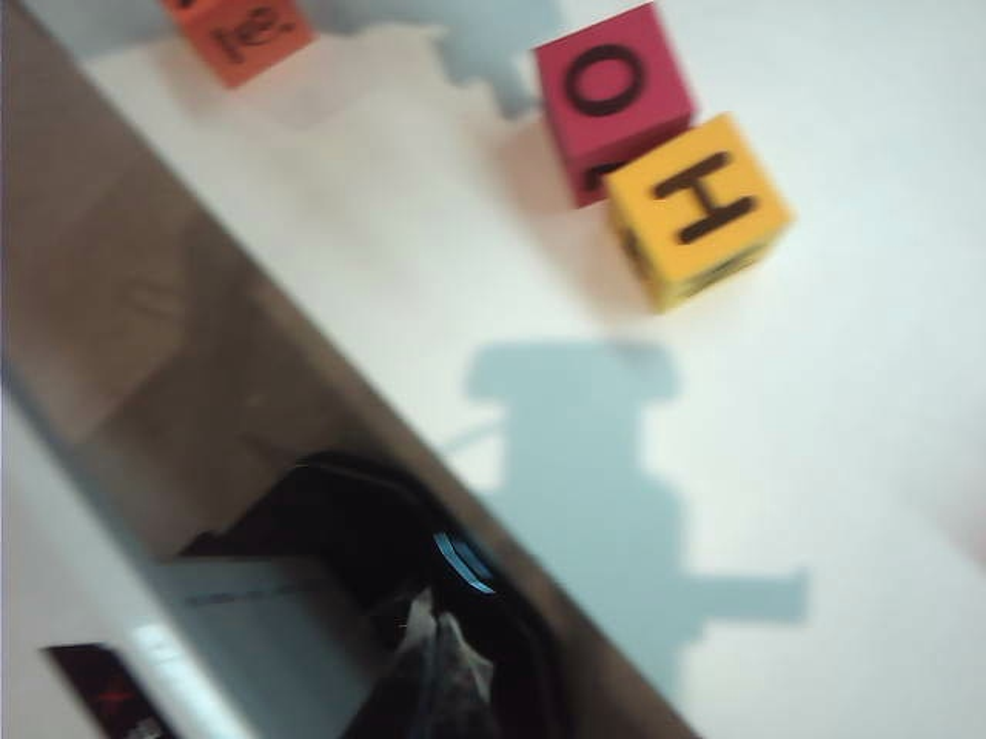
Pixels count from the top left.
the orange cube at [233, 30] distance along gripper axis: 29.2 centimeters
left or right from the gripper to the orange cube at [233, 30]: left
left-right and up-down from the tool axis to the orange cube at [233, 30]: left: 12.0 centimeters, then up: 4.5 centimeters
